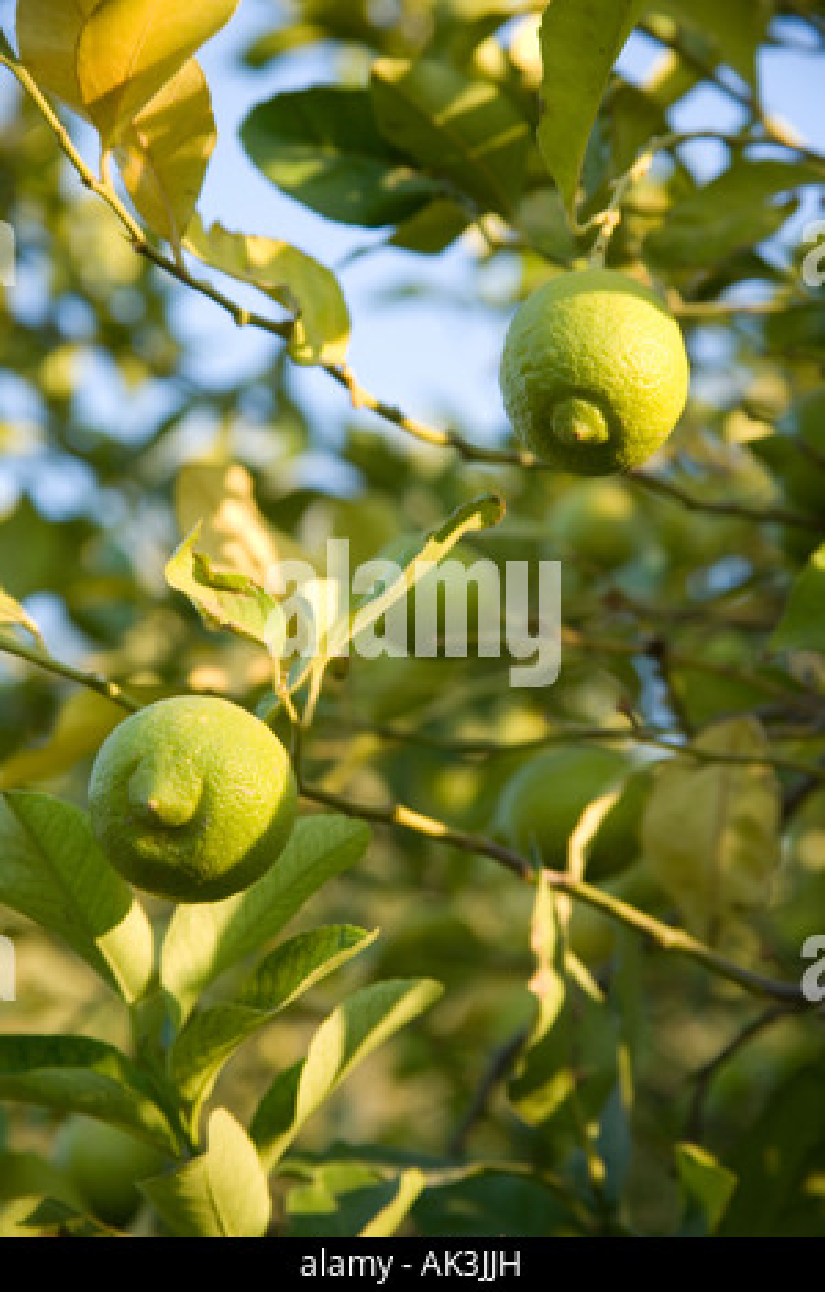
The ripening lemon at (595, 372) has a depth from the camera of 62.1 cm.
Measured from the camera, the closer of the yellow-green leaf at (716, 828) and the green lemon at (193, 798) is the green lemon.
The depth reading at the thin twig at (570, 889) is 71.3 cm.
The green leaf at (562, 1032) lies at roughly 74.5 cm from the camera.
